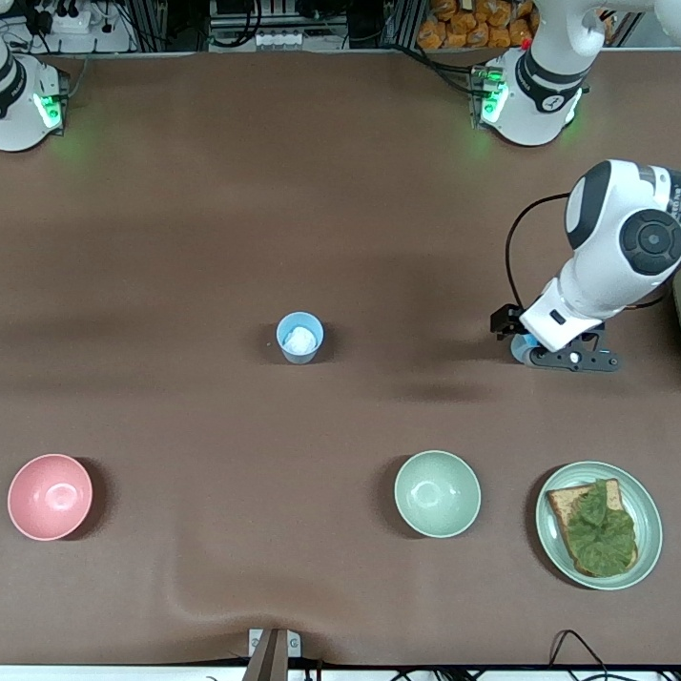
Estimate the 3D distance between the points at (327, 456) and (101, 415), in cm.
40.0
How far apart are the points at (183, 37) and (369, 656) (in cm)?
223.0
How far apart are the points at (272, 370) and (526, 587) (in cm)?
53.5
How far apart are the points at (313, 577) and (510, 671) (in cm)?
32.5
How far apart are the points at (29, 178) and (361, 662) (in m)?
1.07
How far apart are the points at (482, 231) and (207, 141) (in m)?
0.57
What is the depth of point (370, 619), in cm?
96.1
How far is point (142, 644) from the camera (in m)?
0.96
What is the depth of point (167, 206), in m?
1.23
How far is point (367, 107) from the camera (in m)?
1.29
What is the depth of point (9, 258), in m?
1.20
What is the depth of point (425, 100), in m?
1.31
